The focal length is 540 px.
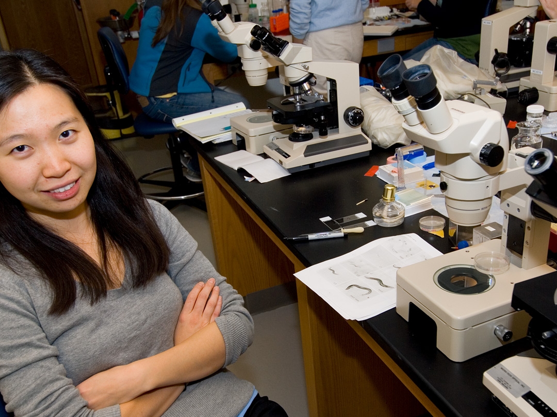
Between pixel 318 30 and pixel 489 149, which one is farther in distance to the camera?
pixel 318 30

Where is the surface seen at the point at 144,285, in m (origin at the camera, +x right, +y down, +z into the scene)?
(-0.28, 0.16, 1.16)

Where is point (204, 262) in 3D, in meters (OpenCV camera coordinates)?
(-0.18, 0.13, 1.30)

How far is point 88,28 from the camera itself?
487 centimetres

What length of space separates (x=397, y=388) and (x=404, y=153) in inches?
28.8

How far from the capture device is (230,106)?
240cm

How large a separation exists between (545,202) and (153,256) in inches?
31.0

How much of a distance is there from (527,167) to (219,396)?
2.65 ft

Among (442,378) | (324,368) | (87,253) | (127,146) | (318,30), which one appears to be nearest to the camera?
(442,378)

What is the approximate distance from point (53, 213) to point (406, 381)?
774 mm

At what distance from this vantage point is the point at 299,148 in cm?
175

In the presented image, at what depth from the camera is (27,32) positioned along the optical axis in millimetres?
5354

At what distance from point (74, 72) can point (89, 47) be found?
1.14 ft

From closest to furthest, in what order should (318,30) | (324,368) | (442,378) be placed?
(442,378)
(324,368)
(318,30)

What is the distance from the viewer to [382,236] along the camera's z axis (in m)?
1.33

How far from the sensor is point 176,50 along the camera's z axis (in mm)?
2885

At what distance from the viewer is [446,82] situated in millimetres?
2060

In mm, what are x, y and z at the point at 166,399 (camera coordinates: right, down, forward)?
(-230, 393, 1120)

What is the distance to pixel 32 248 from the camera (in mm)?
1060

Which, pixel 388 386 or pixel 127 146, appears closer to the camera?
pixel 388 386

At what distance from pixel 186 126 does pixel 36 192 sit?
1247 mm

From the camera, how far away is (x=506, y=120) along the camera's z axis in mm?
1945

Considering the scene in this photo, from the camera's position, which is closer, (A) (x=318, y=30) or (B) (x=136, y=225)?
(B) (x=136, y=225)
